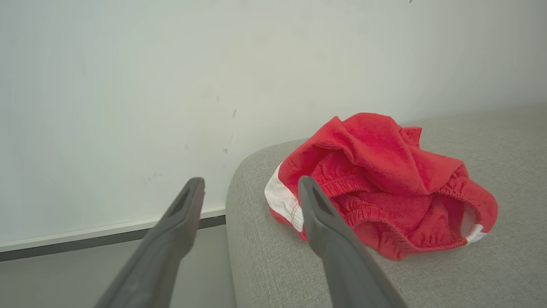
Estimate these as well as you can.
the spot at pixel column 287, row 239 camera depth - 26.0 centimetres
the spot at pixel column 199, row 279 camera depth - 55.0 centimetres
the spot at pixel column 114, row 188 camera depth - 55.3 centimetres
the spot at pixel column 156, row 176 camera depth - 56.3 centimetres
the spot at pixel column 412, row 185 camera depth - 20.8 centimetres
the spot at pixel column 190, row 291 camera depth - 52.2 centimetres
